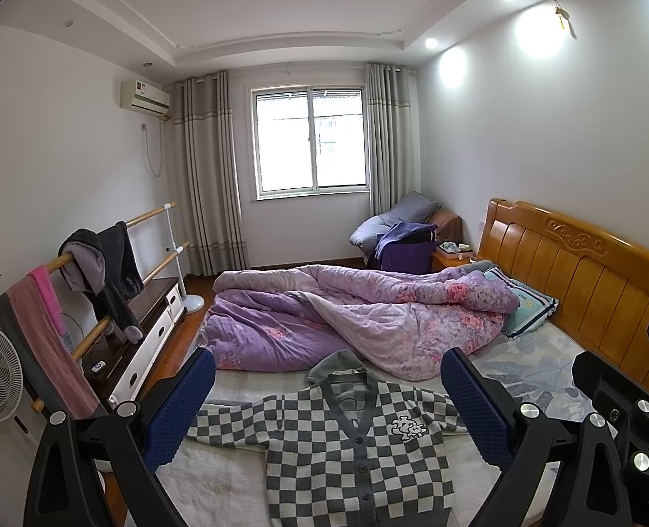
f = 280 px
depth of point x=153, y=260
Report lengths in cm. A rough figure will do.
248 cm
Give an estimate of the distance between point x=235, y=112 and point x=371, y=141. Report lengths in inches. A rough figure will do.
64 in
